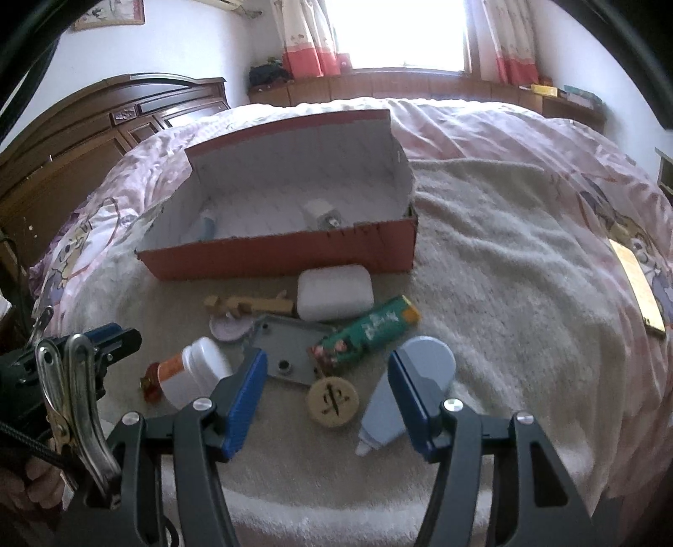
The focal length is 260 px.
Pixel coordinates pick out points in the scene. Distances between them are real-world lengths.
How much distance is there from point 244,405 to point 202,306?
16.4cm

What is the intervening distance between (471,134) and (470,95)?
85.81 inches

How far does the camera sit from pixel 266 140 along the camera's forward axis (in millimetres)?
276

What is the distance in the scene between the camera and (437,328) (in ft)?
0.551

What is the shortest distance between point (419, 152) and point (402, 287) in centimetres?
26.8

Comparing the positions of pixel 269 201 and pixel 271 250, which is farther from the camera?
pixel 269 201

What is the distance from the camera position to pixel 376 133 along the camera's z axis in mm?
254

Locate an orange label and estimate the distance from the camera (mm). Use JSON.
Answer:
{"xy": [171, 367], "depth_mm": 141}

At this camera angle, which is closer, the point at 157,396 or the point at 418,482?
the point at 418,482

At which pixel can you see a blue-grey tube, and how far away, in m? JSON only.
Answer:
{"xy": [433, 362], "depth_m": 0.143}

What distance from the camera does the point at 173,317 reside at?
0.219 meters

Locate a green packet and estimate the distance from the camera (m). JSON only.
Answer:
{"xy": [370, 330], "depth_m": 0.164}

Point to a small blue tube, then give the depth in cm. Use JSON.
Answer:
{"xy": [207, 225], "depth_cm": 27.7}

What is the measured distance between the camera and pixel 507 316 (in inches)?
6.25

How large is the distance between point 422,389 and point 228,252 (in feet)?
0.586

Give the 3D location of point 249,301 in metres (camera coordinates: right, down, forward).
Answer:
(-0.059, 0.011, 0.195)

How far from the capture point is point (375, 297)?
0.635 ft

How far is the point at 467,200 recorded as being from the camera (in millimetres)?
248

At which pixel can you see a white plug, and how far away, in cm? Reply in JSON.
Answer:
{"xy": [322, 215], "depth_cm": 22.2}

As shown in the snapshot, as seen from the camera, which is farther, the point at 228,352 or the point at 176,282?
the point at 176,282

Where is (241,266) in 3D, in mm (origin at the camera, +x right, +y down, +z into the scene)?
(-74, -18, 217)

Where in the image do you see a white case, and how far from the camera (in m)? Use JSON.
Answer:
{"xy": [335, 293], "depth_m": 0.181}

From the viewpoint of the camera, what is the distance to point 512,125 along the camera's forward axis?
371mm
